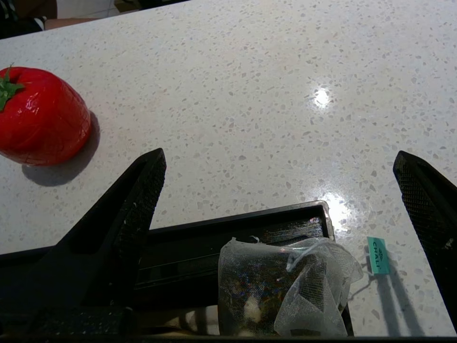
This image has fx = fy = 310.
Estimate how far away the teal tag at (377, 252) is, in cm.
18.1
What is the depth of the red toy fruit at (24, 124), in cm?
23.1
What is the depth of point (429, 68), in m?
0.227
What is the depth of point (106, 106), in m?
0.283
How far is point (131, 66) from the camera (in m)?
0.293
